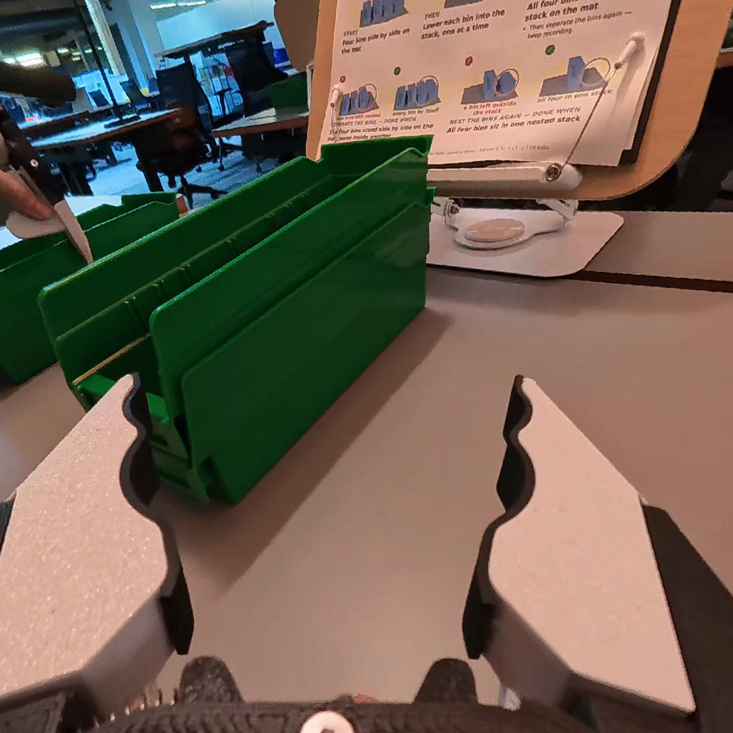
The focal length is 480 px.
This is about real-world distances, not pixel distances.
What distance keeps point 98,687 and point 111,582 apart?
14 millimetres

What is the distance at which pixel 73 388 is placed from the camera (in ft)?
0.870

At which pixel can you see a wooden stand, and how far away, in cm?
(717, 20), 34.2 cm

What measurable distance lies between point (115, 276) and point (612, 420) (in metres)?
0.312

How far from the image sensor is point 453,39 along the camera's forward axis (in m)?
0.432

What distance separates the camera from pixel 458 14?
42.8 cm

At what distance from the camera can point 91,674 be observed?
53mm

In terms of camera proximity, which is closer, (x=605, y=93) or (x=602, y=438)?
(x=602, y=438)

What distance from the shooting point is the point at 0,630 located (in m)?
0.056

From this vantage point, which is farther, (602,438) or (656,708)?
(602,438)

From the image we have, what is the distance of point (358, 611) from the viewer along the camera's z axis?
21.5 centimetres

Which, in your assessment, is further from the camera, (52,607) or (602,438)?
(602,438)

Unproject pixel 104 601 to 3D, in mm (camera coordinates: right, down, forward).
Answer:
(-37, 33, 61)

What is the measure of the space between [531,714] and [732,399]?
0.319 m

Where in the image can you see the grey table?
(621, 457)

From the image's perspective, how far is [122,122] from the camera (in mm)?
3231

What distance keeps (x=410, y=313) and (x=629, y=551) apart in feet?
1.171

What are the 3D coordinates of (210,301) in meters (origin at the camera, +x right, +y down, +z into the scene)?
(-0.076, -0.029, 0.227)

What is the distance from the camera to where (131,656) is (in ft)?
0.196
